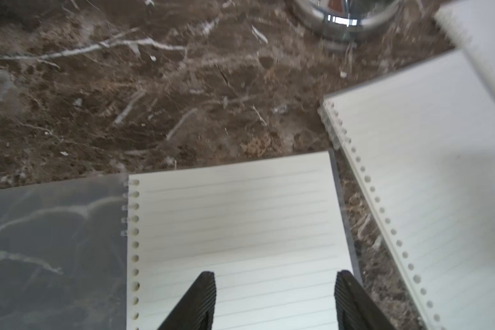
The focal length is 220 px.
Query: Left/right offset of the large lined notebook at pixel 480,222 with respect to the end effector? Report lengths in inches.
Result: About 7.4 in right, I think.
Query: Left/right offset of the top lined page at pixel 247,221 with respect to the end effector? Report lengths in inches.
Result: About 0.9 in left, I think.
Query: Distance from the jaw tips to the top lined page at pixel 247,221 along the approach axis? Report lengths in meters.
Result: About 0.085 m along the axis.
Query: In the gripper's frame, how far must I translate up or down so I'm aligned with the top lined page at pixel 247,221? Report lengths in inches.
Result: Go 1.7 in down.
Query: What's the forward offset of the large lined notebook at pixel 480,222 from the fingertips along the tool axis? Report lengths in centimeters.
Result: 8.9 cm more.
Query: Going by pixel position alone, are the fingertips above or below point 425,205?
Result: In the photo, the fingertips are below point 425,205.
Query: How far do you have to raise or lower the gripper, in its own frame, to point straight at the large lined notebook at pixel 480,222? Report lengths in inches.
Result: It's 1.9 in down.
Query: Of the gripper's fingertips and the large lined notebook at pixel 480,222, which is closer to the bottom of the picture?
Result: The gripper's fingertips are nearer the bottom of the picture than the large lined notebook at pixel 480,222.
